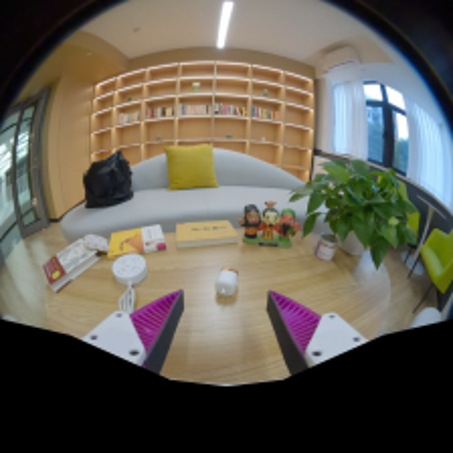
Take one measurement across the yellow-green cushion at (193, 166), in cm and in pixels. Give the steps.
True span ≈ 35.2 cm
Endpoints: (167, 168), (212, 165)
Span in pixels = √((212 − 167)² + (168 − 165)²) = 45 px
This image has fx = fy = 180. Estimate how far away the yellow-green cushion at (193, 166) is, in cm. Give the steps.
Distance = focal length × true span ÷ span in pixels = 180 × 35.2 ÷ 45 = 140.8 cm
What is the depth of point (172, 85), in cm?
206.1
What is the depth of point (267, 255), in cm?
52.7
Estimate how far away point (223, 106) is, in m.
2.329
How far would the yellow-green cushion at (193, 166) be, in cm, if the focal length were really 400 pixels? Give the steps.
Distance = focal length × true span ÷ span in pixels = 400 × 35.2 ÷ 45 = 312.9 cm
